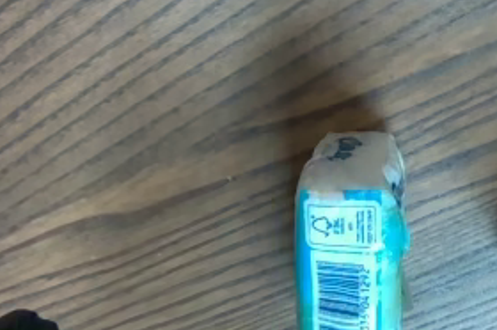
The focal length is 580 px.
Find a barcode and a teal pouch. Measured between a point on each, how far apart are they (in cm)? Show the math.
Barcode: at (341, 272), depth ≈ 14.2 cm
Teal pouch: at (354, 240), depth ≈ 13.9 cm
Difference in the image plane ≈ 0.9 cm
Depth difference = 14.2 - 13.9 = 0.3 cm
Straight-line distance = √(difference in the image plane² + depth difference²) = √(0.9² + 0.3²) = 0.9 cm
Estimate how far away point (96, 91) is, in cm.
18.7
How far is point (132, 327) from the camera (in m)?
0.21
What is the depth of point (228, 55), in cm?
18.2
